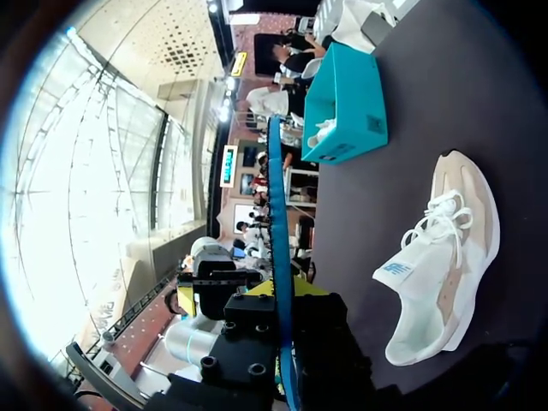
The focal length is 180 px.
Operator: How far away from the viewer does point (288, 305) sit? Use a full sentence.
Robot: The range from the camera to point (288, 305) is 0.073 meters.
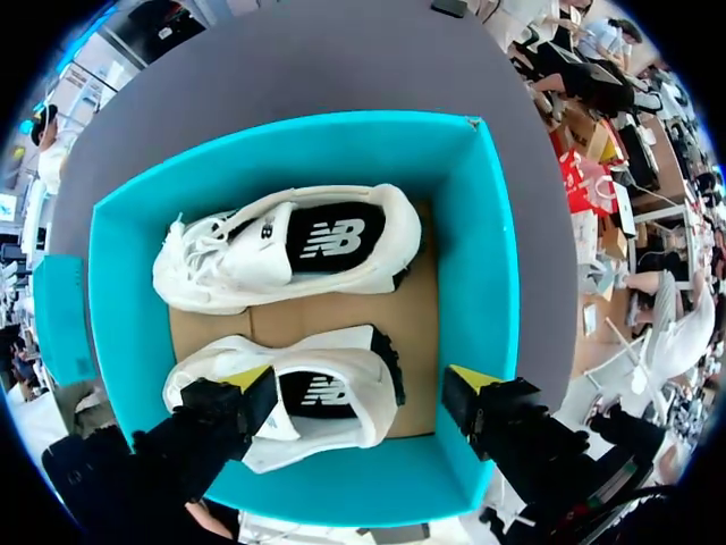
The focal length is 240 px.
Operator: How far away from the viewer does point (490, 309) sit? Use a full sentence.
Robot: The range from the camera to point (490, 309) is 0.135 meters.
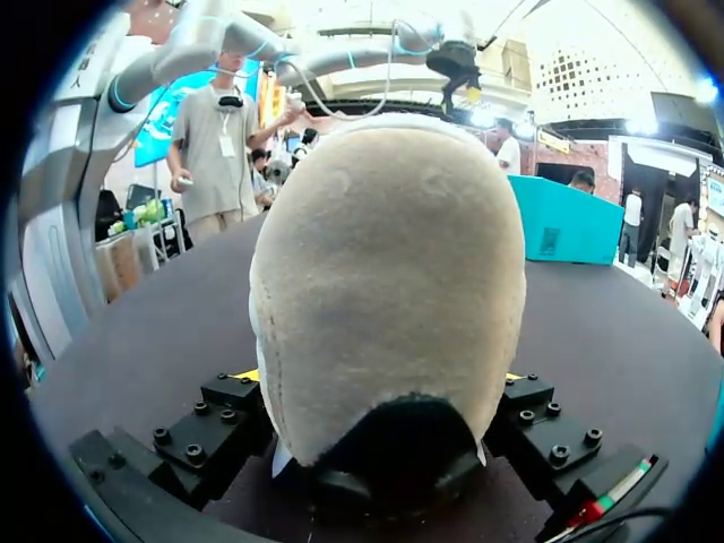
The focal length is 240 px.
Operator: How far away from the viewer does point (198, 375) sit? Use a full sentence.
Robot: The range from the camera to point (198, 375) is 0.119 meters.
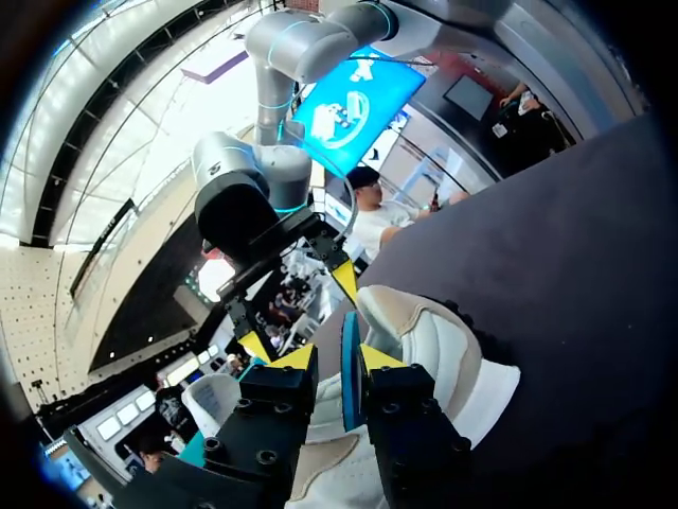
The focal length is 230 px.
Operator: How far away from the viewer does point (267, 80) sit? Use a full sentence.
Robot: The range from the camera to point (267, 80) is 0.320 meters.
